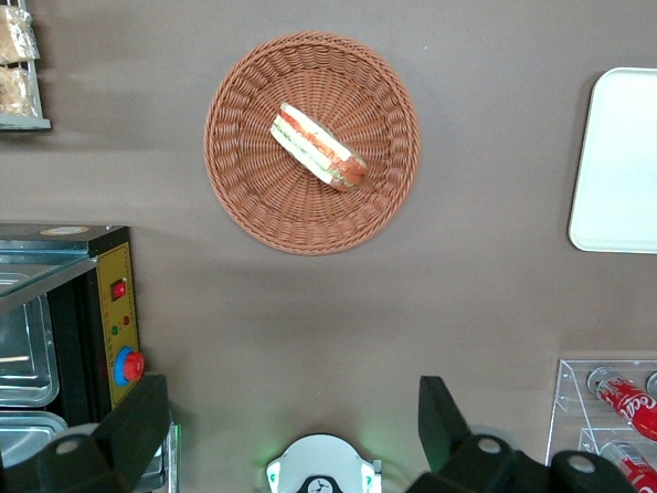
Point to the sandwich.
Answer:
(318, 147)

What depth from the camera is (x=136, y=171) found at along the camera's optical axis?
0.642 meters

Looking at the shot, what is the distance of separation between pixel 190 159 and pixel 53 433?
0.426m

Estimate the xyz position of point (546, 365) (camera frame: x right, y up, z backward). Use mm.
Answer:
(361, -197, -708)

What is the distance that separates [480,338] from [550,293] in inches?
5.15

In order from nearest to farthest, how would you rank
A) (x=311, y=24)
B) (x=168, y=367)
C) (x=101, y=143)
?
(x=311, y=24), (x=101, y=143), (x=168, y=367)

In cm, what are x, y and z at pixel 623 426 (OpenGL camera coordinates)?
(50.4, -30.7, -72.8)

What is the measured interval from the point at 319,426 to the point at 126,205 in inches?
18.98

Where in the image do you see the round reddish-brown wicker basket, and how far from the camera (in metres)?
[248, 196], 0.627 metres

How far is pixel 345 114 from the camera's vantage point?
60.9 cm

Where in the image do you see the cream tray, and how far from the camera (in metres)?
(636,161), 0.629 metres

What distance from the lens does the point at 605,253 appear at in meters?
0.663

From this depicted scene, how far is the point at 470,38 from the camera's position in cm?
59.7

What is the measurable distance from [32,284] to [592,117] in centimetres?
74.1

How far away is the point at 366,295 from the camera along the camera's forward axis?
68.3 cm

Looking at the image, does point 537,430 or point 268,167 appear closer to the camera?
point 268,167

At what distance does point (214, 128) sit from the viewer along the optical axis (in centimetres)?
57.7

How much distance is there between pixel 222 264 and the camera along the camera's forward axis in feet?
2.208

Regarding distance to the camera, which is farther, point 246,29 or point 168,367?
point 168,367

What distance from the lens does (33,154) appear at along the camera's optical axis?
2.088ft
